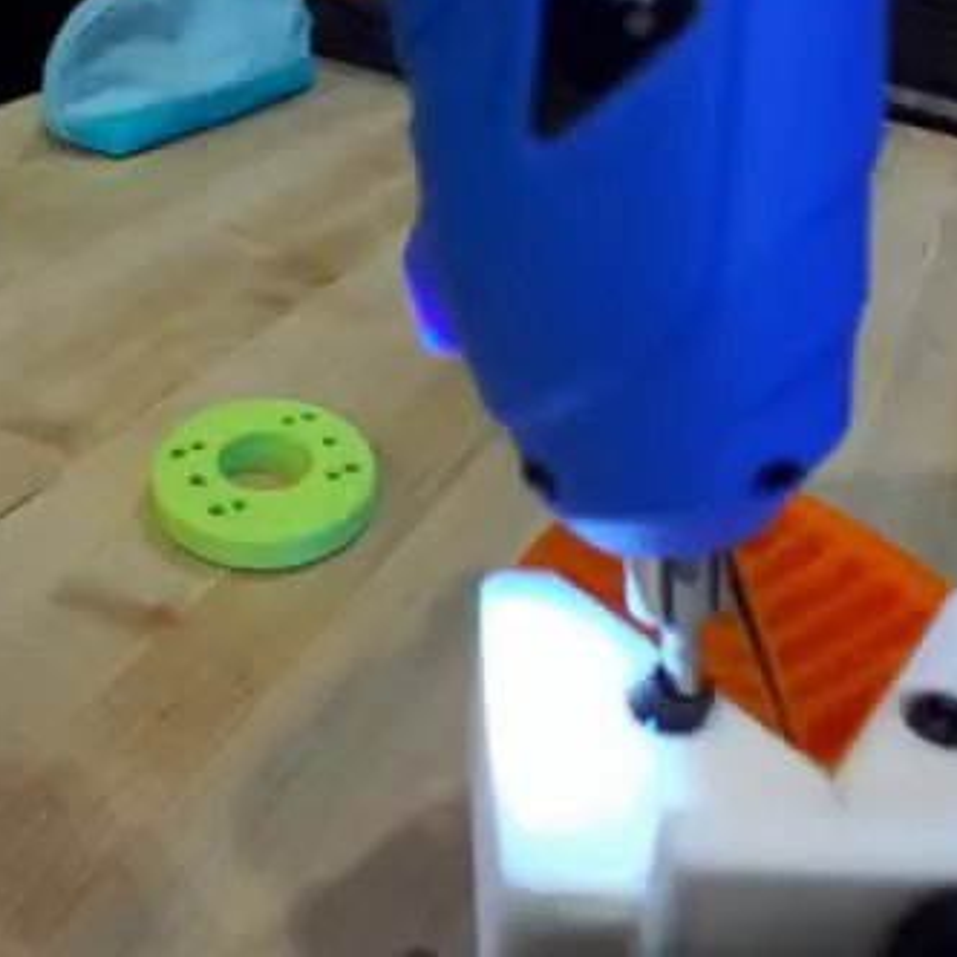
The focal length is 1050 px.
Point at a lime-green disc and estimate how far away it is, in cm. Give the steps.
Position in the image: (260, 468)
Endpoints: (151, 485), (376, 485)
Size in pixels = 376 - 151 = 225 px
Actual size ≈ 8.6 cm
Depth = focal length × actual size / size in pixels = 1050 × 8.6 / 225 = 40.1 cm
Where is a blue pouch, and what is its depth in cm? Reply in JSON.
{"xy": [180, 53], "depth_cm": 69.1}
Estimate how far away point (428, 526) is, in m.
0.423
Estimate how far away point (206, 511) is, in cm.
39.2
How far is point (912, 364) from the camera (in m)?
0.557
